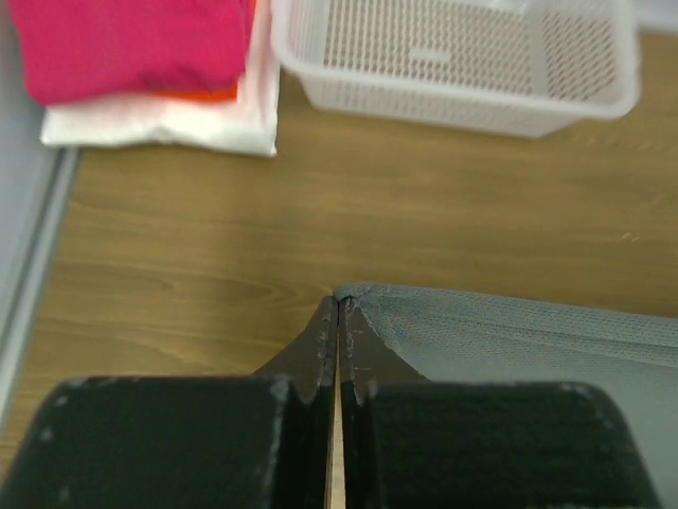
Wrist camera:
Along the camera's viewing axis, the spot at (97, 57) is 33.2 centimeters out.
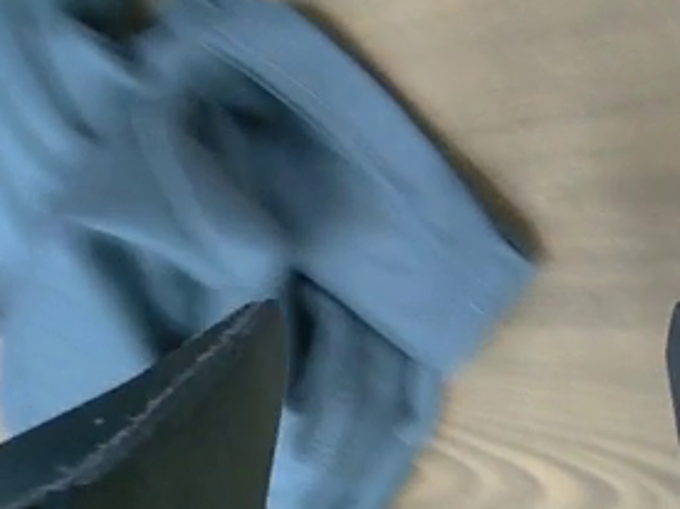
Along the camera's viewing axis, the spot at (488, 319) is 24.4 centimeters out.
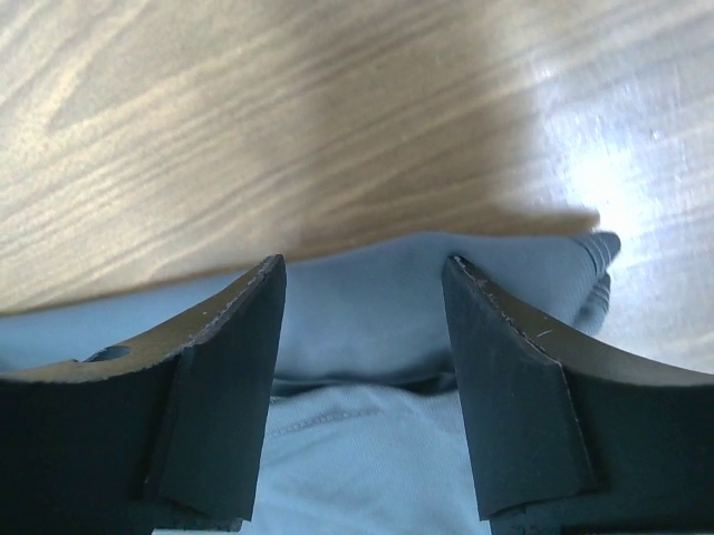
Along the camera's viewing axis, the spot at (291, 511) is 20.9 centimeters out.
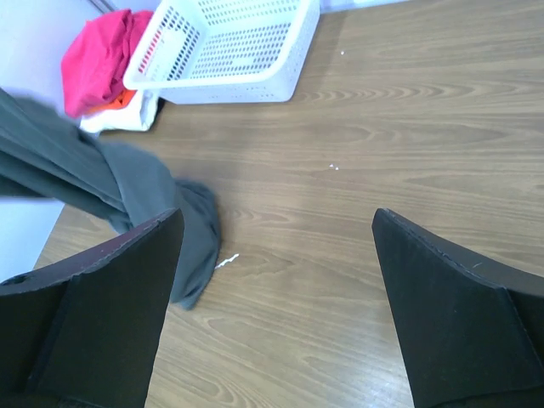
Along the camera's viewing axis, the spot at (167, 290) is 12.8 centimeters out.
